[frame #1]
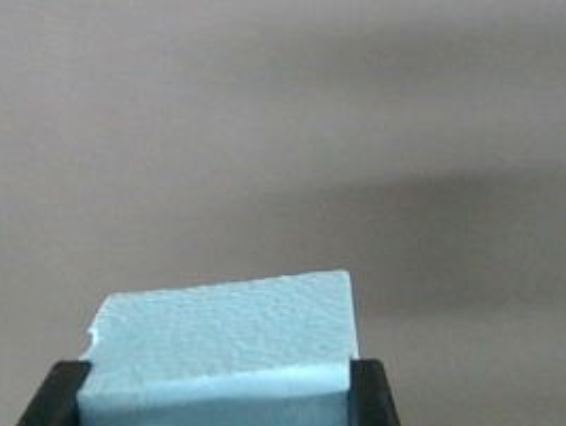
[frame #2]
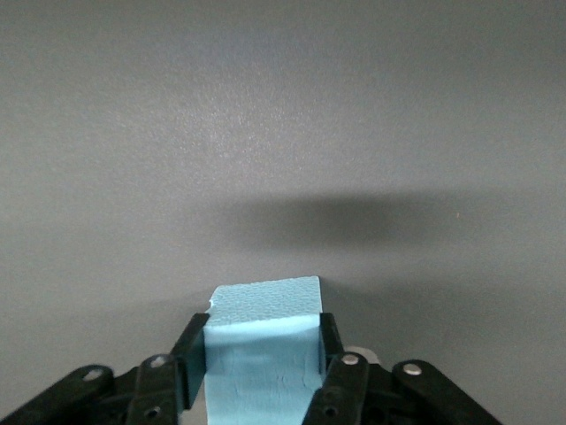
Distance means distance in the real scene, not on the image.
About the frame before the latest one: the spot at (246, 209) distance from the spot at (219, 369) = 24.8 centimetres.
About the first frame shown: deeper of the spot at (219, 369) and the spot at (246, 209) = The spot at (246, 209).
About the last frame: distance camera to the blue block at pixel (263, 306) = 15.6 centimetres.
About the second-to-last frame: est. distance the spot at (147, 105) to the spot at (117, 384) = 24.5 centimetres.
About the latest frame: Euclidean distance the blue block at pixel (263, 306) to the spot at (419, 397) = 7.8 centimetres.
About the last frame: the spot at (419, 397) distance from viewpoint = 9.5 centimetres.
